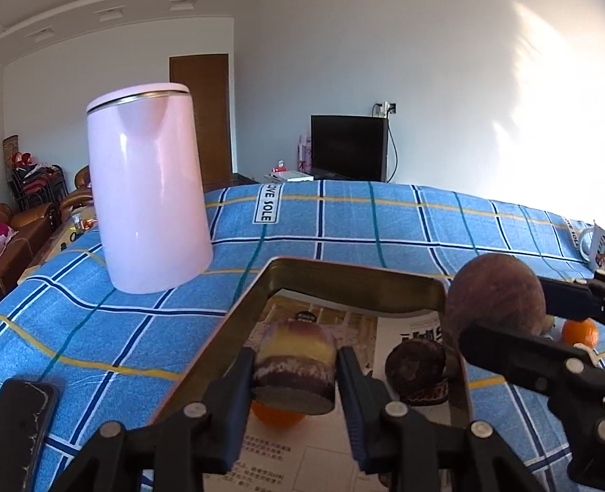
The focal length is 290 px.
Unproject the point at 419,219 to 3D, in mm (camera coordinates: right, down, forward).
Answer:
(175, -44, 410)

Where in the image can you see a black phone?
(8, 451)

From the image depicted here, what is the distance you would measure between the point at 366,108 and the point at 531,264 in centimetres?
175.5

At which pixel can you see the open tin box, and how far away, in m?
(351, 277), 0.241 m

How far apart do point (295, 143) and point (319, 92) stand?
2.104 feet

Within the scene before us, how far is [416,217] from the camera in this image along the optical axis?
0.413 meters

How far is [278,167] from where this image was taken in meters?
2.470

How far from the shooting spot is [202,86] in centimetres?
362.7

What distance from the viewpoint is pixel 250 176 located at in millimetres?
3960

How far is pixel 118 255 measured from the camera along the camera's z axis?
0.262 m

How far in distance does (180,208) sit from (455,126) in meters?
1.478

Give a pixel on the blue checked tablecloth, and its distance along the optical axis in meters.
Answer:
(375, 214), 0.413 meters

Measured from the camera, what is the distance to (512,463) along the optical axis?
4.2 centimetres

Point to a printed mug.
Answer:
[604,245]

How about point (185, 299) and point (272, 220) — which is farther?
point (272, 220)

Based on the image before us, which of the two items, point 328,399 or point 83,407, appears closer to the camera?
point 328,399

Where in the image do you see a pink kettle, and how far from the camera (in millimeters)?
[148,185], 247 millimeters

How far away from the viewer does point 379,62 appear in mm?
1574

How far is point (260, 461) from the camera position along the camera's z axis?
12.4cm

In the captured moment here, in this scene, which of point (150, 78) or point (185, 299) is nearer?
point (185, 299)

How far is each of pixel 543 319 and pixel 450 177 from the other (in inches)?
60.16

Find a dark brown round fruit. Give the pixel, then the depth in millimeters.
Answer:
(417,369), 159 millimeters

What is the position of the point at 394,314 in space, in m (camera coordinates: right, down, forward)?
(0.083, 0.060, 0.245)
